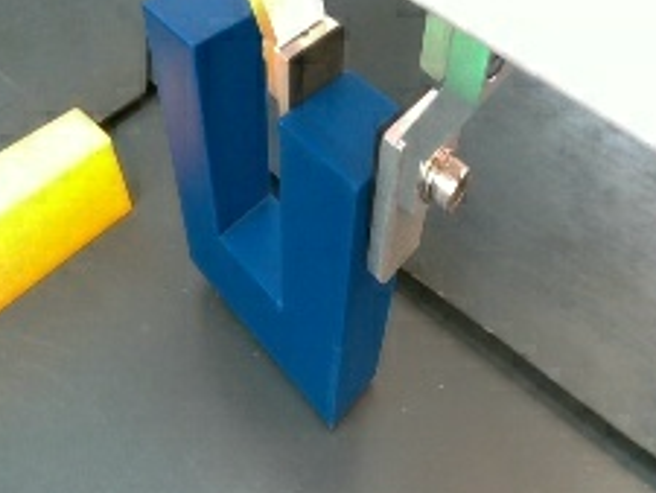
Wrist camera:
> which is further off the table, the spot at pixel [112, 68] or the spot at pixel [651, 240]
The spot at pixel [651, 240] is higher.
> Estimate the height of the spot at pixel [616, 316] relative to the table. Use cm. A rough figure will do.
It's 3 centimeters up.
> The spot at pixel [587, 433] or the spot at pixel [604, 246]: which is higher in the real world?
It's the spot at pixel [604, 246].
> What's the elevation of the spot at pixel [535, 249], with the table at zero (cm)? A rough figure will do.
Its height is 3 centimeters.
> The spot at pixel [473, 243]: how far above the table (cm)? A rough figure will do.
It's 3 centimeters up.
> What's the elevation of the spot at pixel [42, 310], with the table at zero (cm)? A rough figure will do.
It's 0 centimeters up.
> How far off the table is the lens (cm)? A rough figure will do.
It's 18 centimeters up.
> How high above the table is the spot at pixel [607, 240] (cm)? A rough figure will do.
It's 4 centimeters up.
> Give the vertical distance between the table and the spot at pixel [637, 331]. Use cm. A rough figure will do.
Its height is 3 centimeters.
